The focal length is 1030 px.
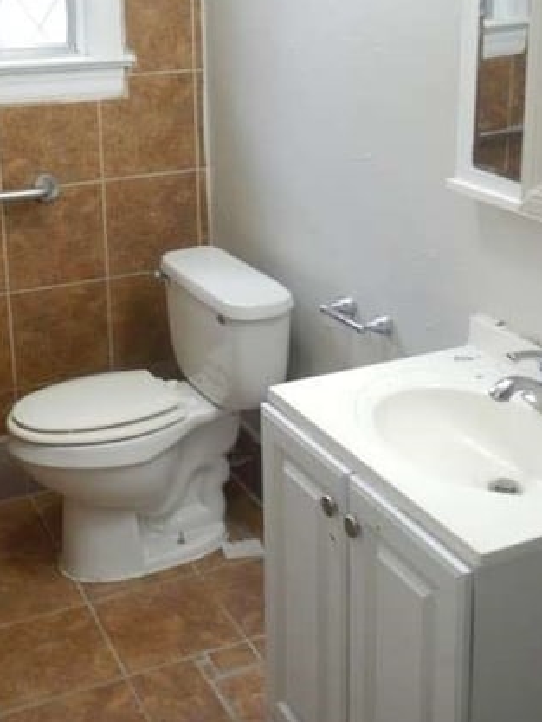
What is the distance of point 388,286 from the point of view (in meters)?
2.23

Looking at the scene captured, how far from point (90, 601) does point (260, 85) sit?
1363 mm

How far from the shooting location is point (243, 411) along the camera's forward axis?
2737 millimetres

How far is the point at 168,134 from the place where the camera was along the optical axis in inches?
115

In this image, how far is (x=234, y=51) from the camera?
273 centimetres

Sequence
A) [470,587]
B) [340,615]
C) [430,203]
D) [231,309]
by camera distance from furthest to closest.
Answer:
1. [231,309]
2. [430,203]
3. [340,615]
4. [470,587]

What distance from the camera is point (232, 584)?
2.66 meters

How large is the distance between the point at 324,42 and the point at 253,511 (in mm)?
1318

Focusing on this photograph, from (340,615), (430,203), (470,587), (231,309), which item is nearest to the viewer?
(470,587)

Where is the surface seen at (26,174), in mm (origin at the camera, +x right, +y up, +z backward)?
(-670, 511, -2765)

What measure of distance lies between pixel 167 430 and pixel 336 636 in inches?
36.8

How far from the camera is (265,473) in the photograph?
1864 millimetres

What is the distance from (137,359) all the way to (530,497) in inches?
71.9

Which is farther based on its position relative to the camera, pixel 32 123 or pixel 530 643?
pixel 32 123

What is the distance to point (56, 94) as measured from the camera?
2721mm

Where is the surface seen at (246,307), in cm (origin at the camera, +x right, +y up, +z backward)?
(-6, 13, -250)

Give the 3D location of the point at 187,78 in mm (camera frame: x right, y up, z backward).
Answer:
(-239, 810, -2886)

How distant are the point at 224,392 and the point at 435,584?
126 centimetres

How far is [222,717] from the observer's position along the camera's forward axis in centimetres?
223

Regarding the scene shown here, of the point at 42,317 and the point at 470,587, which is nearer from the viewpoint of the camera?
the point at 470,587

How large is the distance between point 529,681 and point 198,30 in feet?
6.64

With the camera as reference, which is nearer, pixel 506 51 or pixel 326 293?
pixel 506 51

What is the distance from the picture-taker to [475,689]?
4.66 feet
